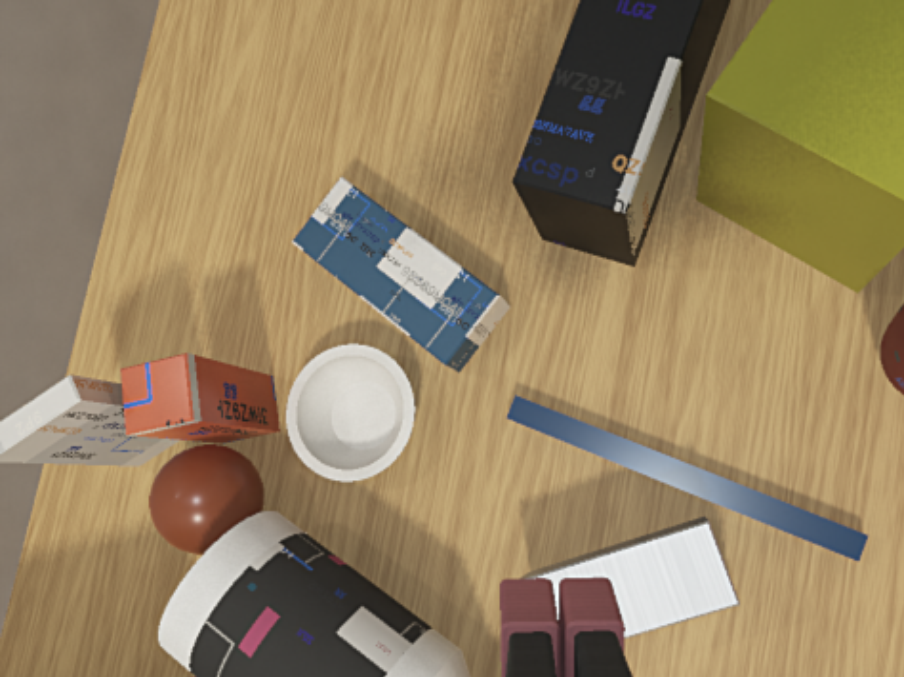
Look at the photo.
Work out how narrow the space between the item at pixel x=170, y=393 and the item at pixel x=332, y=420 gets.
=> 0.4 in
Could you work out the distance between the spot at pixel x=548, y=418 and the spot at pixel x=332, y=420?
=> 3.6 in
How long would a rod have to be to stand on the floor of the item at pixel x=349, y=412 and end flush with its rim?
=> 0.6 in
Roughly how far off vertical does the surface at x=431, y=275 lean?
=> 90°
